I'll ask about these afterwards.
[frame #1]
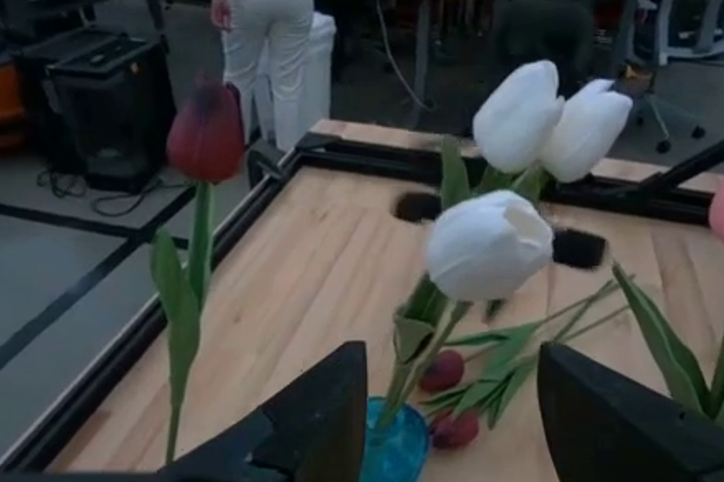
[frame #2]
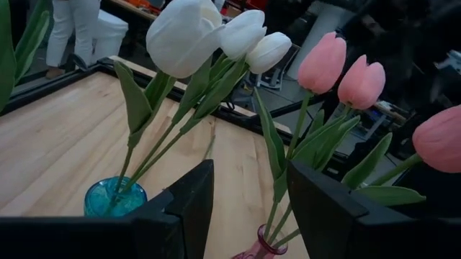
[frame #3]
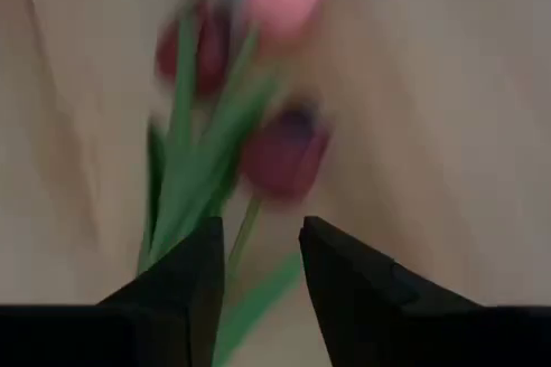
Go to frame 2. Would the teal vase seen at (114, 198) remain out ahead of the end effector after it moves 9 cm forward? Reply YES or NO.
YES
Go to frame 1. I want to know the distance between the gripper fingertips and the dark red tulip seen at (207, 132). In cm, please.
Close to 16.9 cm.
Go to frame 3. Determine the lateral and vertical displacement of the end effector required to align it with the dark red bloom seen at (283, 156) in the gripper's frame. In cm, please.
Roughly 1.0 cm right and 0.9 cm up.
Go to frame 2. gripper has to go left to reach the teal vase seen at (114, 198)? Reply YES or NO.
YES
